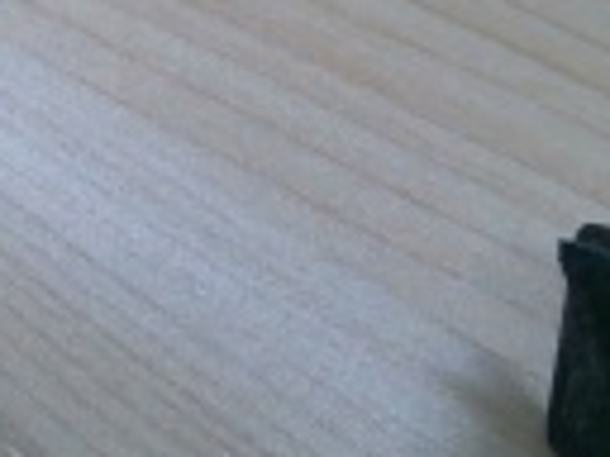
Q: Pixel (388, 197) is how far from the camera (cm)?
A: Its depth is about 12.2 cm.
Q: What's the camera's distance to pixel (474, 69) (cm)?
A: The camera is 13.4 cm from pixel (474, 69).
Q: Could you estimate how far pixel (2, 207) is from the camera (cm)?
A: The depth is 11.3 cm.
